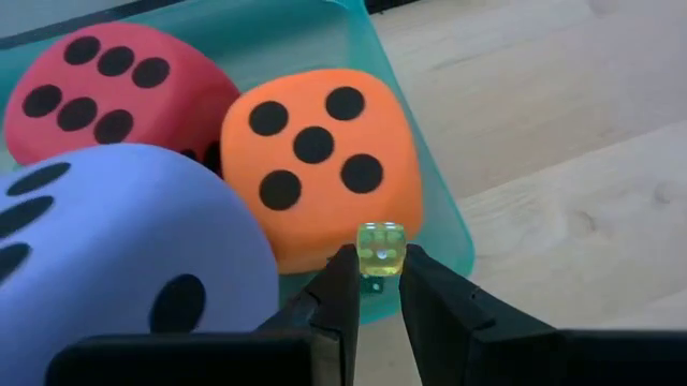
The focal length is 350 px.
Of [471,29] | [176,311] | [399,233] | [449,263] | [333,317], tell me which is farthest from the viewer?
[471,29]

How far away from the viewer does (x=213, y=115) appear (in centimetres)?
15.5

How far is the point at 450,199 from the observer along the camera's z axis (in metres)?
0.219

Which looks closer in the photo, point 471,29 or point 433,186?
point 433,186

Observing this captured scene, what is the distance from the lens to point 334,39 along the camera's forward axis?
245 mm

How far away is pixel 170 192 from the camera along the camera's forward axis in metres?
0.092

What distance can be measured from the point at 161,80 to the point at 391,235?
0.118 meters

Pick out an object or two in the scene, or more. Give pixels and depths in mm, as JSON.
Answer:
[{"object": "orange die", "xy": [321, 156], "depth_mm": 138}, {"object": "tiny yellow-green translucent die", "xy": [380, 246], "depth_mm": 104}, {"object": "red die", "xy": [97, 91], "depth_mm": 146}]

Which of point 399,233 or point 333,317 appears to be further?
point 399,233

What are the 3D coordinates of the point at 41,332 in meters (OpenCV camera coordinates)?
(-0.056, 0.025, 0.063)

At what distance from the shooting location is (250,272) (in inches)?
4.38

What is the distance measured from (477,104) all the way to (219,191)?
19.8 centimetres

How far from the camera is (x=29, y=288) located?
0.064m

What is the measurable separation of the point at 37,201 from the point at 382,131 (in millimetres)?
112

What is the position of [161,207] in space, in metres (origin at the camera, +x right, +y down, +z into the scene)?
(-0.047, 0.003, 0.088)

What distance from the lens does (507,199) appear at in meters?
0.220

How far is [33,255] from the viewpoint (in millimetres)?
70

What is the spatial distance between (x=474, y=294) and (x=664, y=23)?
1.058 ft
